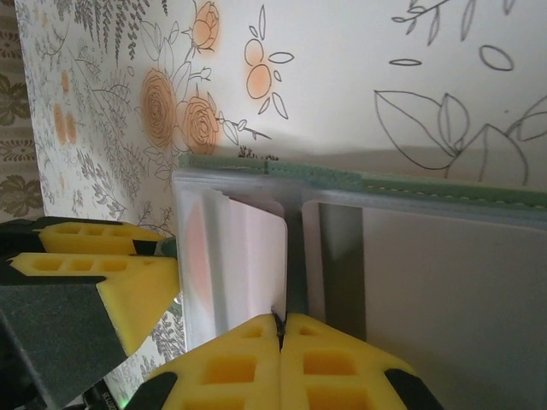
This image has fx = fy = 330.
Quick sanity check: the table at (385, 68) more than 5 inches out from the camera?
Answer:
No
Of the two, the spot at (209, 137) and the spot at (455, 330), which one is farther back?
Answer:
The spot at (209, 137)
Guess how far the spot at (461, 179) is from the lens.
Answer:
~2.9 inches
Camera-to-sleeves at (239, 248) range?
Answer:
~4.4 inches
In three-dimensional space, how far apart are the table at (385, 68) and the sleeves at (239, 248)?
Answer:
~2.7 inches
Say the depth of the spot at (454, 283).
Answer:
~2.9 inches
Need depth of the spot at (32, 320) from the camera.
Answer:
~4.5 inches
Please verify whether the lens is less than 1.4 inches from the spot at (324, 388).
Answer:
No
